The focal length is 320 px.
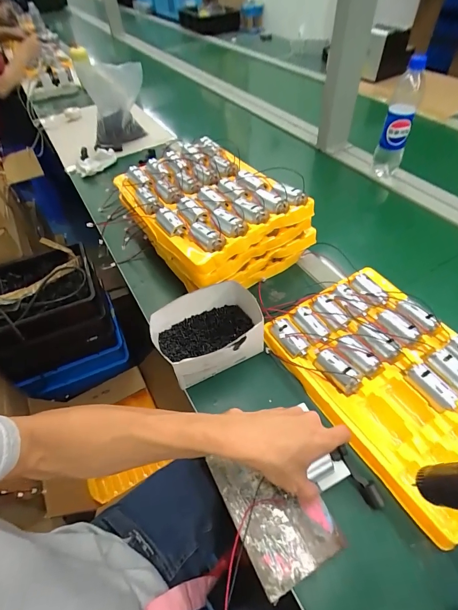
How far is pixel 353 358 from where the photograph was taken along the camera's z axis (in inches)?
17.65

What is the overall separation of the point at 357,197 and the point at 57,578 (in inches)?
38.21

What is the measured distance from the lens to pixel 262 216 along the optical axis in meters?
0.489

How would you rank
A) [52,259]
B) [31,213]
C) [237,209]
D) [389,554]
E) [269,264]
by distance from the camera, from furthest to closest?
[31,213] > [52,259] > [269,264] > [237,209] > [389,554]

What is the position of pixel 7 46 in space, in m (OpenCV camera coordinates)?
(-0.959, -1.120, 1.379)

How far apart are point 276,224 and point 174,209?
7.04 inches

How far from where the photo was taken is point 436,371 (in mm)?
436

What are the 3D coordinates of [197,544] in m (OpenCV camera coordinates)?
(-0.050, 0.383, 0.510)

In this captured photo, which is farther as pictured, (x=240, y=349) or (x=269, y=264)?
(x=269, y=264)

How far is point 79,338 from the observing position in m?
0.930

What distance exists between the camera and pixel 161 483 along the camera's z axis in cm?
57.9

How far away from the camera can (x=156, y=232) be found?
523mm

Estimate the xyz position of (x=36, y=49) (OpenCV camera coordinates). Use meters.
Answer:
(-0.713, -0.944, 1.180)

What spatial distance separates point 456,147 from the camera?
92.6cm

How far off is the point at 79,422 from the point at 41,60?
4.756 feet

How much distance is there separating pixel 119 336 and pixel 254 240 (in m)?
0.716

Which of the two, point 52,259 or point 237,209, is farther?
point 52,259

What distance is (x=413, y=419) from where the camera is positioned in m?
0.417

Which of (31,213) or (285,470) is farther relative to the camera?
(31,213)

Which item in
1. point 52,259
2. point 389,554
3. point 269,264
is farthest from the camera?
point 52,259

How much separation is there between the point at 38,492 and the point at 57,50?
1784 mm

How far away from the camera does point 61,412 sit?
1.101 ft

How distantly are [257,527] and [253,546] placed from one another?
0.056 ft
